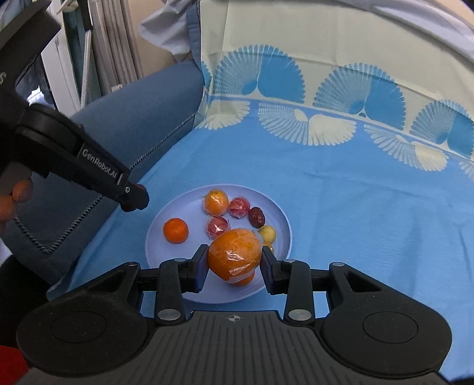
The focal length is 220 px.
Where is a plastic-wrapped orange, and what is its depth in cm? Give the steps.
Position in the image: (234, 254)
Endpoints: (224, 281), (244, 228)
Apparent size = √((244 - 224)² + (281 - 228)²) = 57 px
Actual size ≈ 3.6 cm
Depth = focal length × actual size / apparent size = 220 × 3.6 / 57 = 13.9 cm
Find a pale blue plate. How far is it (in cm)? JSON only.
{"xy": [160, 237], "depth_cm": 31.0}
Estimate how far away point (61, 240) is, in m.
0.255
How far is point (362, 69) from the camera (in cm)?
44.2
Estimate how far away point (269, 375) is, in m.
0.035
